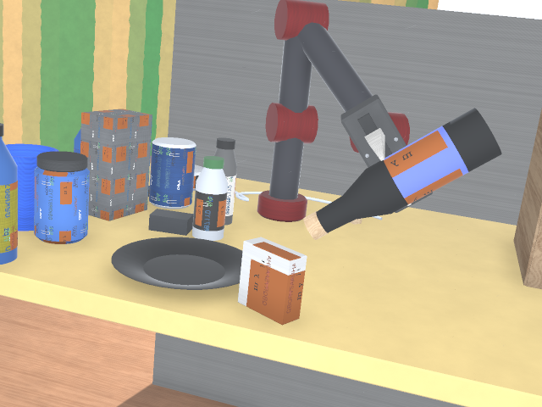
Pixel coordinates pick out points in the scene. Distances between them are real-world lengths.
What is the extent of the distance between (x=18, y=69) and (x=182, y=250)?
3417 millimetres

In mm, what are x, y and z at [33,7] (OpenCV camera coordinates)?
(-1400, -1156, 3828)

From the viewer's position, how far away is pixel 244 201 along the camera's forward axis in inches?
46.91

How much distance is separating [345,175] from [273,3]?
1.317ft

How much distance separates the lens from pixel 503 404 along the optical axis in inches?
25.00

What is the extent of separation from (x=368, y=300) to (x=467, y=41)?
717 millimetres

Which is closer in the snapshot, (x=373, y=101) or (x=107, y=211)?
(x=373, y=101)

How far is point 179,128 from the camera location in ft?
4.977

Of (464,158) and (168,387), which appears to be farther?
(168,387)

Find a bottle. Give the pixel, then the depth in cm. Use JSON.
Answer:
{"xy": [210, 200], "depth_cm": 94.3}

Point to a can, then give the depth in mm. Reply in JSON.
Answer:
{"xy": [172, 172], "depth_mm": 1076}

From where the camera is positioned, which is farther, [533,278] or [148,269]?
[533,278]

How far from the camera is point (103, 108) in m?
4.175

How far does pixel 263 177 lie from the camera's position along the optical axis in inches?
58.52

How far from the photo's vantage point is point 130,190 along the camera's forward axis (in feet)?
3.375

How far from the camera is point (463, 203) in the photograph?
4.506ft

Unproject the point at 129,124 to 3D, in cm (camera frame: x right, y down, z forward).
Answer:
(-21.6, -12.1, 99.3)

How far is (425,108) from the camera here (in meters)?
1.351

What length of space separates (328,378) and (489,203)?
0.563 metres
